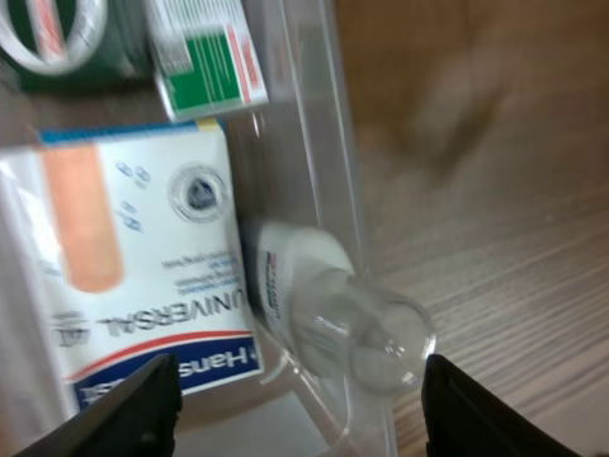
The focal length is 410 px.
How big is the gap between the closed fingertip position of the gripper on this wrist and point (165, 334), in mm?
84

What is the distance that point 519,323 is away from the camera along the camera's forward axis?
1.093 ft

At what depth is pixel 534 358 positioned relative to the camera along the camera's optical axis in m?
0.344

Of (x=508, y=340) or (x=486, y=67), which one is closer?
(x=486, y=67)

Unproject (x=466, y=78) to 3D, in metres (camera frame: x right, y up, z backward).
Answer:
(0.113, 0.105, -0.287)

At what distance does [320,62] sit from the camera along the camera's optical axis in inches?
9.87

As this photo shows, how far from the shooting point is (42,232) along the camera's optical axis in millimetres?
144

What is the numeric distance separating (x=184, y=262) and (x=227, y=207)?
0.027 metres

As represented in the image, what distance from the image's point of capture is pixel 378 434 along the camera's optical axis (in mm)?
297

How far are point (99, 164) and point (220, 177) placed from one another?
0.043 m

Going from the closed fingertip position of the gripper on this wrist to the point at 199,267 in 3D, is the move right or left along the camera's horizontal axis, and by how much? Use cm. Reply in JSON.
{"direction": "left", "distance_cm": 4.0}

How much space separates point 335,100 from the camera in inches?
10.12

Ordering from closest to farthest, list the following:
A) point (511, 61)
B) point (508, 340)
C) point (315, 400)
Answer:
point (315, 400)
point (511, 61)
point (508, 340)

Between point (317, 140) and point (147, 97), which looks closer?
point (147, 97)

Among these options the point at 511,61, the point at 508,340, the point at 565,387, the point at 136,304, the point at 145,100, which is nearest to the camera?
the point at 136,304

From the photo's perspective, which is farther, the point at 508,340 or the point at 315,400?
the point at 508,340

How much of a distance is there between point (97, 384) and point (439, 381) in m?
0.131

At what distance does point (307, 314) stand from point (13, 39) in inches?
6.45

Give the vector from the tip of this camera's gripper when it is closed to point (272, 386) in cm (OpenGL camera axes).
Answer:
(-2.0, -6.7, -16.7)

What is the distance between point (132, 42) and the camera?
0.180 m

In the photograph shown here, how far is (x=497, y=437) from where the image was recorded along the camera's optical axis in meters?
0.061

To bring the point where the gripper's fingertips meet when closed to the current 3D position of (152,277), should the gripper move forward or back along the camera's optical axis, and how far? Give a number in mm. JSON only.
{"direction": "forward", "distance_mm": 61}

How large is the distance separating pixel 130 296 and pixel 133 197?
3.7 centimetres

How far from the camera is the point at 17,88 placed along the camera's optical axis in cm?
20.0

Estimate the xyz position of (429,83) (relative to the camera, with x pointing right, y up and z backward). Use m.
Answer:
(0.084, 0.098, -0.278)

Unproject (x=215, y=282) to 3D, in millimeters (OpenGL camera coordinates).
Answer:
(-36, -21, -164)

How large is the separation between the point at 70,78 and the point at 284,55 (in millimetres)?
118
